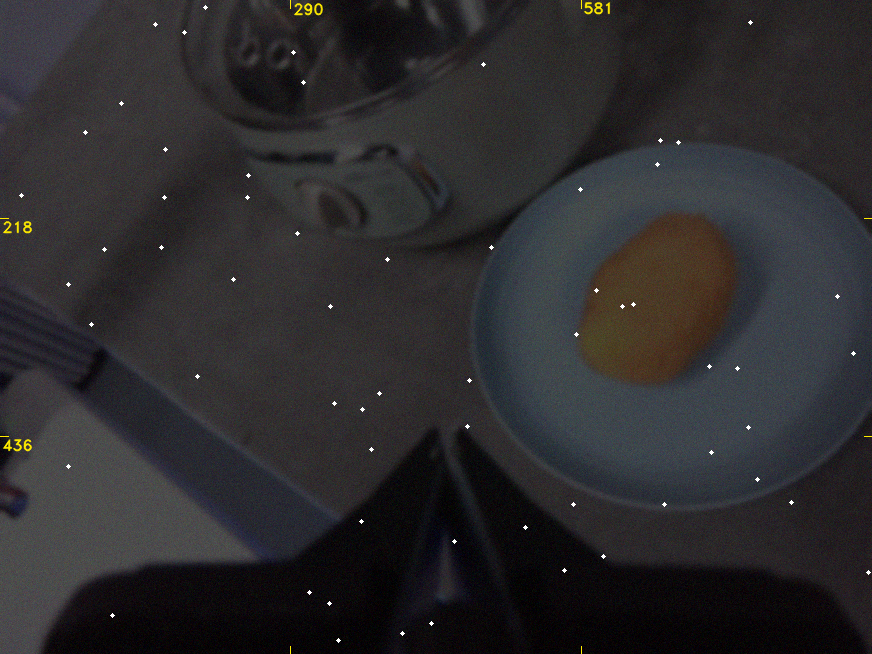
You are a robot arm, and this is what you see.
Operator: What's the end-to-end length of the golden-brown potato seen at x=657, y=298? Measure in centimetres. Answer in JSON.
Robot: {"value_cm": 8.9}
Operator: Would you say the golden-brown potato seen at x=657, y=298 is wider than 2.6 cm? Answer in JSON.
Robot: {"value": true}
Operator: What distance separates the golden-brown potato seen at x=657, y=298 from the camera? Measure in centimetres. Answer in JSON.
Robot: {"value_cm": 28.0}
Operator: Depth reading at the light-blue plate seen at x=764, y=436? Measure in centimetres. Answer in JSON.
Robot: {"value_cm": 29.1}
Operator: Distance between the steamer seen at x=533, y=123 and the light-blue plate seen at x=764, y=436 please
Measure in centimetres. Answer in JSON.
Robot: {"value_cm": 19.3}
